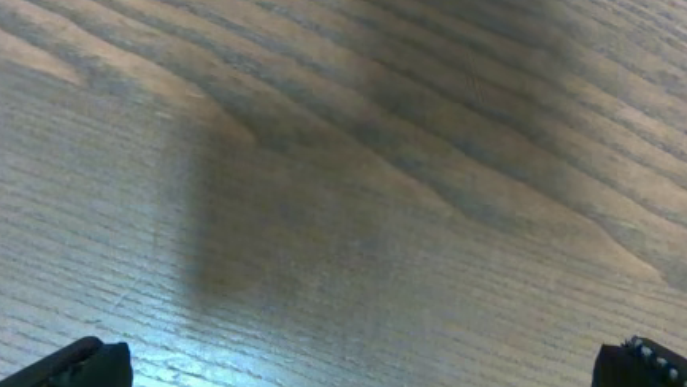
Query: What depth does the camera see the spot at pixel 581,164 at?
Result: I'd say 0.193m.
Query: Taking depth into account, what's the distance between the spot at pixel 303,97 and the spot at pixel 556,76?
Result: It's about 0.097m.
Query: Report the depth value at the spot at pixel 303,97.
Result: 0.184m, roughly.
Query: What's the range from the camera to the spot at pixel 556,76?
Result: 0.194m.
Query: In this picture, how far from the camera is the spot at pixel 360,165?
Result: 0.185m, roughly.
Query: What's the range from the camera to the spot at pixel 640,107?
Result: It's 0.197m away.
Query: How far is the spot at pixel 349,364 from where the picture was taken?
Result: 0.180m, roughly.
